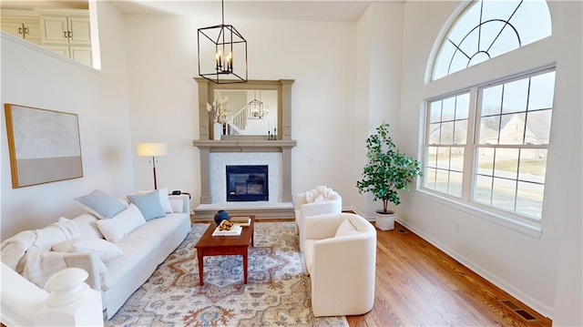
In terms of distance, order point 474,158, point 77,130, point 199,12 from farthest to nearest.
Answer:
point 199,12, point 77,130, point 474,158

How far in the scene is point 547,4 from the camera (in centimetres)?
213

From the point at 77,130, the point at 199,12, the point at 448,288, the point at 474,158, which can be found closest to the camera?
the point at 448,288

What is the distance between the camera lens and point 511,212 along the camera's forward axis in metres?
2.49

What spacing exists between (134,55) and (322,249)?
17.2 ft

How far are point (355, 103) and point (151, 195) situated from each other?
13.4ft

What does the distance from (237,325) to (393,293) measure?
1.52 meters

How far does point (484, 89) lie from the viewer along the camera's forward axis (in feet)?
9.32

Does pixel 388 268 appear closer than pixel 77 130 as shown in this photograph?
Yes

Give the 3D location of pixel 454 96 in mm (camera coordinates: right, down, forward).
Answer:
(2225, -922, 3303)

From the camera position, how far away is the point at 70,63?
348cm

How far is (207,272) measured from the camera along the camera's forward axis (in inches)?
109

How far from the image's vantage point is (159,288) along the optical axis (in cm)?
249

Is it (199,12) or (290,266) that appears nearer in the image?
(290,266)

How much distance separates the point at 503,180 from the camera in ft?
8.64

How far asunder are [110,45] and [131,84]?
0.72m

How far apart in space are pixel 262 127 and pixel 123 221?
3.08 metres

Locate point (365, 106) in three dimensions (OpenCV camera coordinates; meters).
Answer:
(1.41, -1.09, 4.59)

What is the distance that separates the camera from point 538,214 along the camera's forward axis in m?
2.25

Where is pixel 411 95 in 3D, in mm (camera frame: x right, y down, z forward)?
(2047, -1167, 4125)

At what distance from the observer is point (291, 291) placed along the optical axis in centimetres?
245

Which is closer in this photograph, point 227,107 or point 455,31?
point 455,31

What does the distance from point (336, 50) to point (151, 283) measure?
16.6ft
